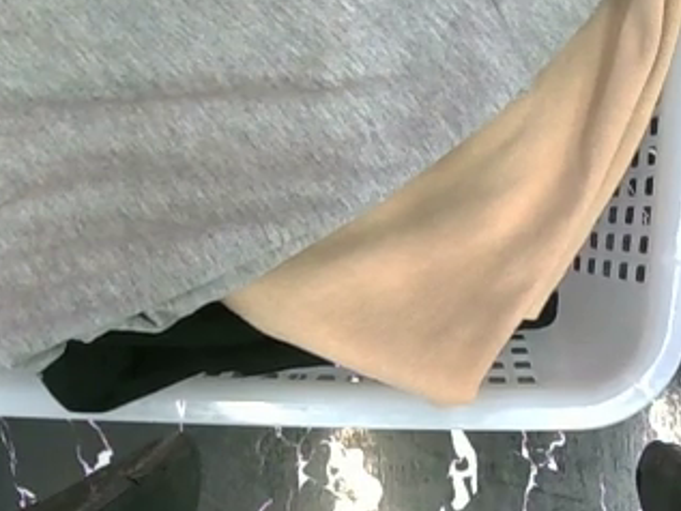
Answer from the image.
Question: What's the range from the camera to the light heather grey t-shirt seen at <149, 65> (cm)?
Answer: 28.7 centimeters

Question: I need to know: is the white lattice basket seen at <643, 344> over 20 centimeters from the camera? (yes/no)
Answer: yes

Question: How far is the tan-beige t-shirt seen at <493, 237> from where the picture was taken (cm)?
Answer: 27.8 centimeters

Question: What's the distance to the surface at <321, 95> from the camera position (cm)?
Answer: 27.7 centimeters

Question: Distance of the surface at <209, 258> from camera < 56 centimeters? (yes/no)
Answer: yes

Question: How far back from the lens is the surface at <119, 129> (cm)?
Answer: 28.1 centimeters

